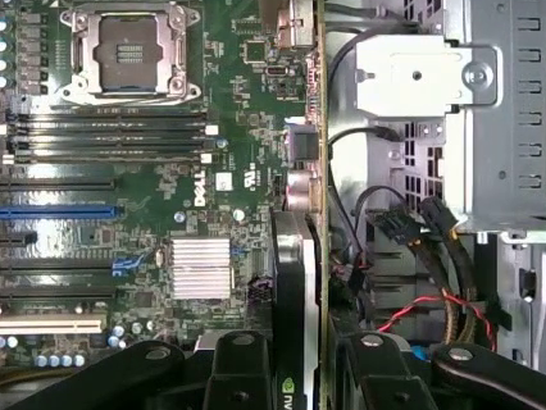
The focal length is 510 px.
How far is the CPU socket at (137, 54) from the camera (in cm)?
37.5
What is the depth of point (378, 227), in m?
0.304
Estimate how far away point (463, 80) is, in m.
0.300
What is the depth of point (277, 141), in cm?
37.7
